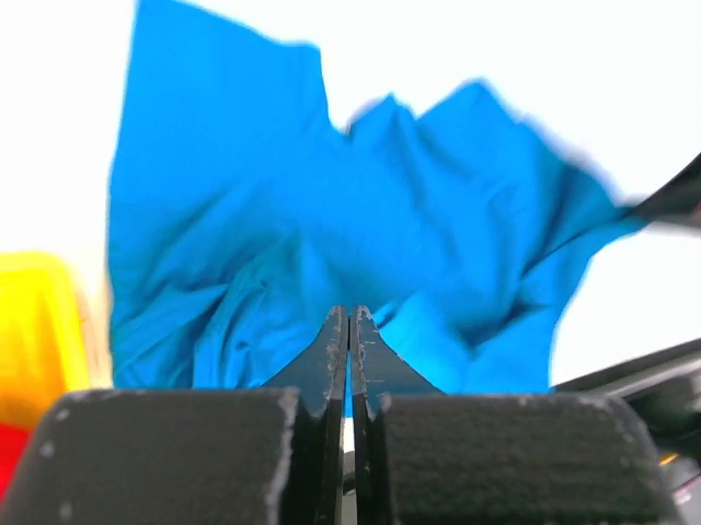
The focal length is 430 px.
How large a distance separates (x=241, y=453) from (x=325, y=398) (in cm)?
4.3

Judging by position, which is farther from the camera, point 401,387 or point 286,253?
point 286,253

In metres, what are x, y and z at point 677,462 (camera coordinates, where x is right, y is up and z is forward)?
(0.375, -0.234, 0.479)

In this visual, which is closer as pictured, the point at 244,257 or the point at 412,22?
the point at 244,257

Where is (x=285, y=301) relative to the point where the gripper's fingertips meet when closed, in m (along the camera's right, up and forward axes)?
(-0.059, -0.018, 0.229)

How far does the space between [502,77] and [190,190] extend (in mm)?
379

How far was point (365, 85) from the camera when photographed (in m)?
0.435

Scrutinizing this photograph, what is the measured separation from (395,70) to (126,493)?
0.478m

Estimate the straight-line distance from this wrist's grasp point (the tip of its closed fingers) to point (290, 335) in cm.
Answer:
23.9

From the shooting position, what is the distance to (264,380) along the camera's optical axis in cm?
36.2

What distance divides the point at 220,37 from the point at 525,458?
0.437 meters

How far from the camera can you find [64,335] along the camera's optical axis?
0.267 metres

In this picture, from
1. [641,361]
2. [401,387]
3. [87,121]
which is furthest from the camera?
[641,361]

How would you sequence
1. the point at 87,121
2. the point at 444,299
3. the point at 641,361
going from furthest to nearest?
the point at 641,361, the point at 444,299, the point at 87,121

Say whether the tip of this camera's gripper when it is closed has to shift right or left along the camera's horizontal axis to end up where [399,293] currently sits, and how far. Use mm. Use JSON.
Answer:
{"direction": "right", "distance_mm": 46}

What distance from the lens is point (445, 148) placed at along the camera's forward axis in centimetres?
45.5

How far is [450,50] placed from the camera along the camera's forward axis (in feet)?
1.564

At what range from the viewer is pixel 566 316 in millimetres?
495

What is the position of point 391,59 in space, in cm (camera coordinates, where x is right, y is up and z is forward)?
(4.0, 21.4, 44.9)

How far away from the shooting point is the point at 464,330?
439 millimetres

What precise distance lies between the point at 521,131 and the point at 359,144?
0.208 m

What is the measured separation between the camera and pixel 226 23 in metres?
0.387

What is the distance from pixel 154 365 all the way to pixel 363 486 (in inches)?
12.61

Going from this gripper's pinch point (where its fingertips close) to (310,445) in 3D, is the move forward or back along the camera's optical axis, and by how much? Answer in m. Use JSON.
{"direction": "back", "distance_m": 0.105}

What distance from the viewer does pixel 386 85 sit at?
17.43 inches

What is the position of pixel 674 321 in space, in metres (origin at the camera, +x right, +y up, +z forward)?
(0.434, -0.082, 0.563)

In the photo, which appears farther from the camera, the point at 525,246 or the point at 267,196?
the point at 525,246
